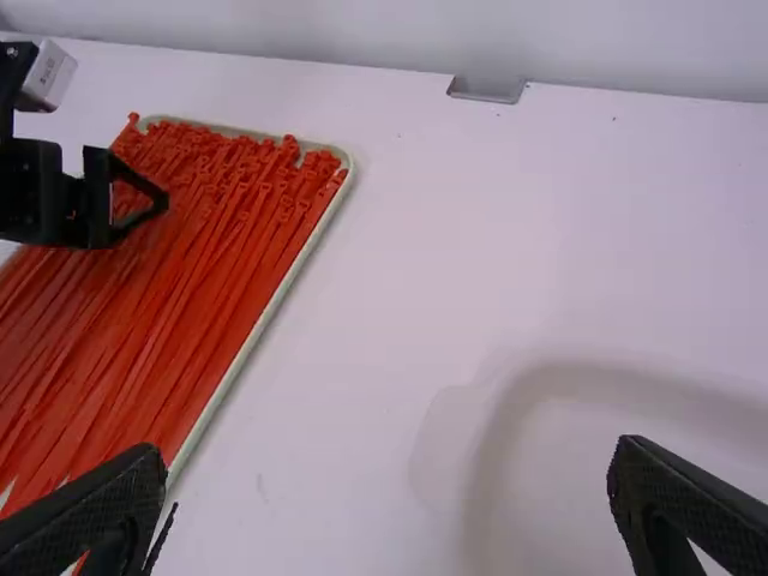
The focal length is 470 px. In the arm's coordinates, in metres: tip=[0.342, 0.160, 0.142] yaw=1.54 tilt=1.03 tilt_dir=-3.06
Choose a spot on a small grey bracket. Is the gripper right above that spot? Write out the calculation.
Small grey bracket: pixel (465, 87)
Spot straight below the gripper: (457, 540)
Error right in the image: about 0.039 m
Error up in the image: about 0.362 m
Image right, in the arm's axes = (cos(yaw), sin(yaw)) = (cos(1.54), sin(1.54)) = (0.031, 1.000)
Image up, in the arm's axes = (-sin(yaw), cos(yaw)) = (-1.000, 0.031)
Move = error right * image right + error up * image up = 0.039 * (0.031, 1.000) + 0.362 * (-1.000, 0.031) = (-0.361, 0.050) m
Goal = tip + move = (0.342, 0.160) + (-0.361, 0.050) = (-0.019, 0.210) m
Distance to move = sqrt((-0.361)^2 + 0.050^2) = 0.364 m
Lined up (within 0.02 m)? 0.364 >= 0.02, so no
